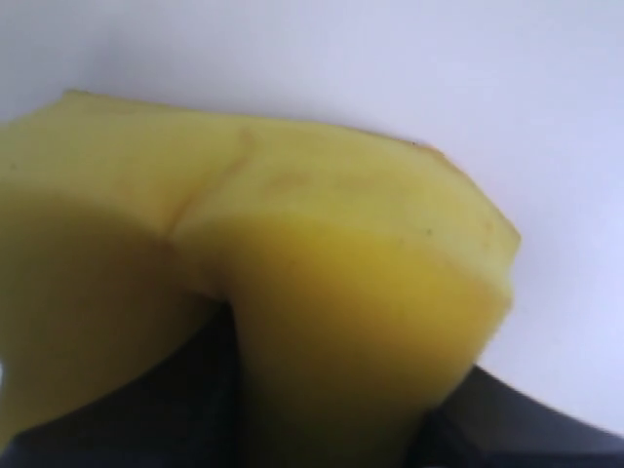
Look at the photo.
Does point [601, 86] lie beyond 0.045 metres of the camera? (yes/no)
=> Yes
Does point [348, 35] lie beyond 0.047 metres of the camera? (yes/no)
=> Yes
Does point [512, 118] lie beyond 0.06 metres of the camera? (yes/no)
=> Yes
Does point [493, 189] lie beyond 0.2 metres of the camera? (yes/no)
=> No
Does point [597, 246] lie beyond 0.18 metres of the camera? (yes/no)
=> No
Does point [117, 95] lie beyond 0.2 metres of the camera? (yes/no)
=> No
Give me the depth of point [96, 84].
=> ~0.120 metres
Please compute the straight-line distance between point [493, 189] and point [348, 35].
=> ~0.048 metres
